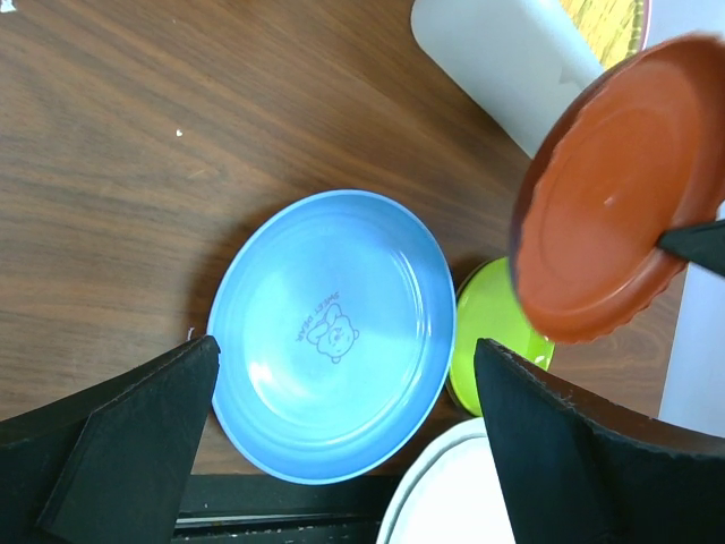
Prompt: Which vertical edge of the frame is not the closest one to the green plate at 489,311, right or left?
Response: Left

Prompt: To make the centring error on the green plate at 489,311 worse, should the camera be rotated right or left?
Response: Left

